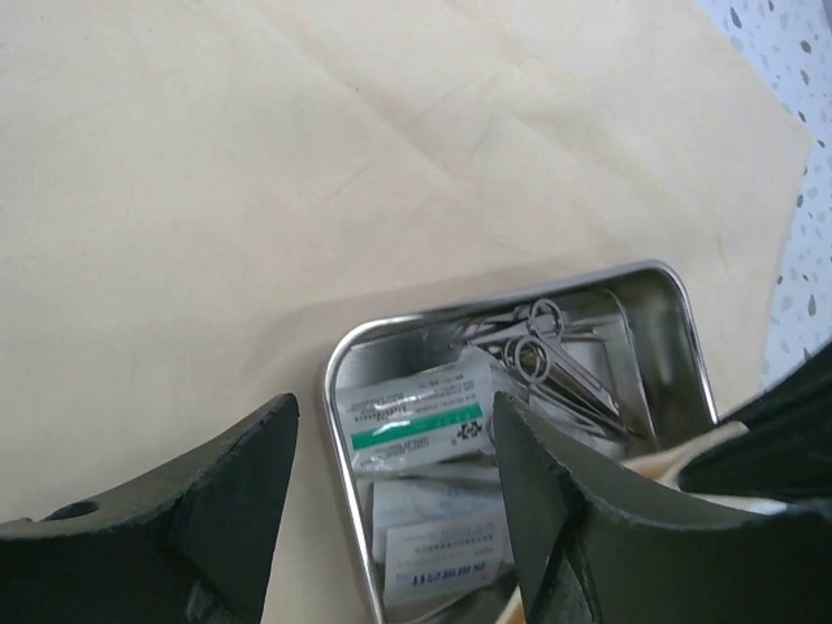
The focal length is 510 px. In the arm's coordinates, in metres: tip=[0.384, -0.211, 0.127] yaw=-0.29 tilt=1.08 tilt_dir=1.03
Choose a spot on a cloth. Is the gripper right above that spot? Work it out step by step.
Cloth: pixel (238, 181)
Where the gripper would land: (329, 403)
Offset right in the picture: about -0.040 m
Offset up in the picture: about 0.105 m
Picture right, in the arm's axes = (cos(yaw), sin(yaw)) = (cos(-0.29), sin(-0.29)) = (0.958, -0.286)
Picture up, in the arm's axes = (-sin(yaw), cos(yaw)) = (0.286, 0.958)
Move = offset right * picture right + offset up * picture up = -0.040 * (0.958, -0.286) + 0.105 * (0.286, 0.958) = (-0.008, 0.112) m
Goal = tip + move = (0.384, -0.211) + (-0.008, 0.112) = (0.376, -0.099) m
Length of the move = sqrt((-0.008)^2 + 0.112^2) = 0.112 m
Lined up (within 0.02 m)? 0.112 >= 0.02, so no
